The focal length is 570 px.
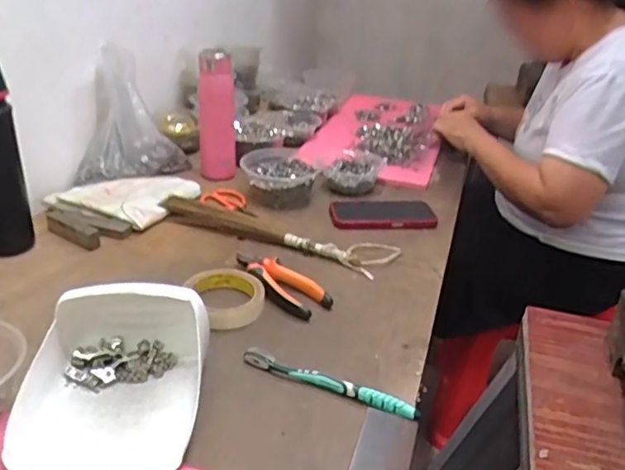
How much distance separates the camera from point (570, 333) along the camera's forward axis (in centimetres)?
74.4

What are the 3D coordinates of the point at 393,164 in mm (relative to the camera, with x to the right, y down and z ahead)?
(158, -137, 1116)

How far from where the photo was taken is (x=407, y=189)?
1061 millimetres

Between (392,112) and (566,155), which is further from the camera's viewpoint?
(392,112)

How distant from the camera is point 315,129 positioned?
1.270 meters

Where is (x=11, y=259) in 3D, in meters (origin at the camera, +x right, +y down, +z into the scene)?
(-0.402, 0.033, 0.766)

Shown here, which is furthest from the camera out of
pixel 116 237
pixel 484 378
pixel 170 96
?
pixel 484 378

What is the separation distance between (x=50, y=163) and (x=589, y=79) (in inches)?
37.55

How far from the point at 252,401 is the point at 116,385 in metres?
0.131

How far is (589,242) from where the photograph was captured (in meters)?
1.143

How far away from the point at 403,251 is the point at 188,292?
15.02 inches

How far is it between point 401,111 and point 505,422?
90.1 centimetres

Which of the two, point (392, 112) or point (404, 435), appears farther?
point (392, 112)

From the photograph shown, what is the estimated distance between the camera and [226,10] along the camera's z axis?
53.95 inches

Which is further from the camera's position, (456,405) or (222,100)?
(456,405)

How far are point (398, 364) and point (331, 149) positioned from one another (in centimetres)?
67.5

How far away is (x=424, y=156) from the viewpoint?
117.5 cm

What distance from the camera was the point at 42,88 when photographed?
34.87 inches

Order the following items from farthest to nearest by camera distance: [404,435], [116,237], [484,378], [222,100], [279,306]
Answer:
[484,378] → [222,100] → [116,237] → [279,306] → [404,435]

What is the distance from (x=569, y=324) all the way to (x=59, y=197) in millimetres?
757

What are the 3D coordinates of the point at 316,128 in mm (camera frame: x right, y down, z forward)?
(8, -236, 1276)

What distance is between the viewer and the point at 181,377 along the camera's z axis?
56.8 cm

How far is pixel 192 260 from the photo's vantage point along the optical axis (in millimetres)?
787
